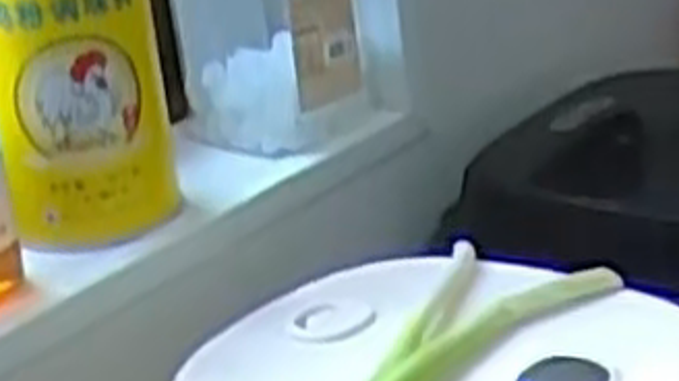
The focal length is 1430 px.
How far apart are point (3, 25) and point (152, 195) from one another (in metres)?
0.12

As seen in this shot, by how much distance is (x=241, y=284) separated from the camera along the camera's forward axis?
0.77 meters

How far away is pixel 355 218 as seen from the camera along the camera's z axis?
81.9cm

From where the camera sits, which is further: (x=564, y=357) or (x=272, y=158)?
(x=272, y=158)

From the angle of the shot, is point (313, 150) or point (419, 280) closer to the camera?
point (419, 280)

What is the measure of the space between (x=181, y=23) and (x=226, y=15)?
31mm

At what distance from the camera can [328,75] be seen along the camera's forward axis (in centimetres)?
87.9

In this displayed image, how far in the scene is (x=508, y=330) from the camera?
0.64m

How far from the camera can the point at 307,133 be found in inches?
34.43

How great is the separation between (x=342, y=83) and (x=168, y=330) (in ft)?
0.75

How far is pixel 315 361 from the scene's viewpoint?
0.67m

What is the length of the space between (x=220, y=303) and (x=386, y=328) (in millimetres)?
112

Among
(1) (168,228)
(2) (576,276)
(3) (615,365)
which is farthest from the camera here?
(1) (168,228)

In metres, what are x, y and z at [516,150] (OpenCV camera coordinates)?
(0.109, -0.025, 0.882)

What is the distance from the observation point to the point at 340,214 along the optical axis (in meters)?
0.81

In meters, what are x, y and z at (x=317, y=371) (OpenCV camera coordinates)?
(-0.010, 0.084, 0.667)

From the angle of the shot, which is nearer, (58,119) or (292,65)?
(58,119)

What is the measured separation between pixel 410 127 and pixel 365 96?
1.40 inches

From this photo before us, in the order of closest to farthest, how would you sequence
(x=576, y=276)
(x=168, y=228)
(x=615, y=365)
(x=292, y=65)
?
(x=615, y=365)
(x=576, y=276)
(x=168, y=228)
(x=292, y=65)

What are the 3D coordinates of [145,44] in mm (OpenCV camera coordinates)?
(-101, -76, 745)

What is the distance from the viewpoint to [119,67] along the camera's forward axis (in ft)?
2.43

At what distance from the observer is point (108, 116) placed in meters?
0.74

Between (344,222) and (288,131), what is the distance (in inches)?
3.44
